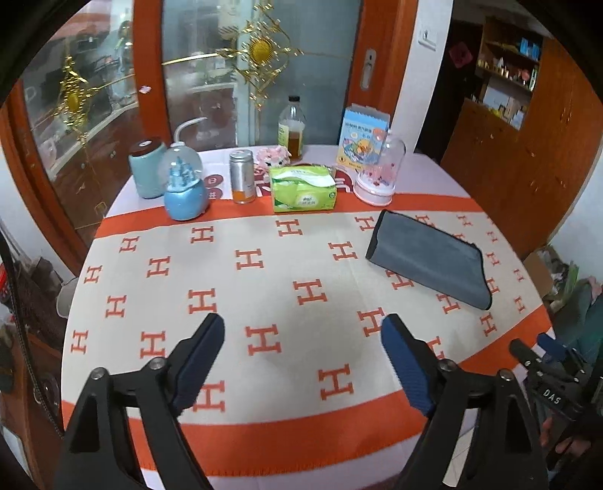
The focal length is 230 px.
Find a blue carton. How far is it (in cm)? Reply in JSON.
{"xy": [364, 136], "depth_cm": 56.5}
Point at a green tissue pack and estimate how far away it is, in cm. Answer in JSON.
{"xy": [303, 189], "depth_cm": 45.4}
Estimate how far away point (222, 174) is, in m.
0.57
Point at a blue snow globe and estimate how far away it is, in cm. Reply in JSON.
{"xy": [185, 189], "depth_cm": 40.4}
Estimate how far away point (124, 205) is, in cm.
47.1
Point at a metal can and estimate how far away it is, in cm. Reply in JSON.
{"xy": [242, 175], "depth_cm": 45.4}
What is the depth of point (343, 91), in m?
0.64
